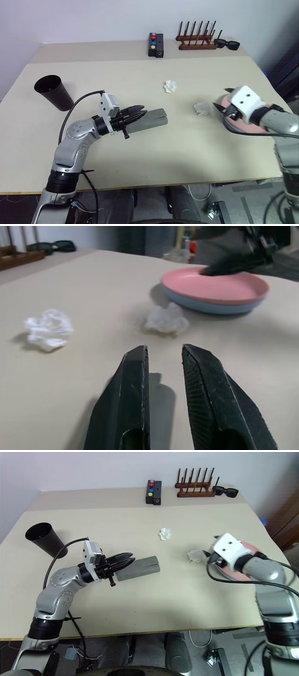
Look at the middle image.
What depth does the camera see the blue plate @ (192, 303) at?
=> 0.404 metres
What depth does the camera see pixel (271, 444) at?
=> 0.059 metres
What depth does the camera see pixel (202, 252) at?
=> 0.849 metres
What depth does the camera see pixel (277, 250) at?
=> 0.269 metres
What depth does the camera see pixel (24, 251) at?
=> 0.732 metres
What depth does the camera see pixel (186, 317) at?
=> 0.398 metres
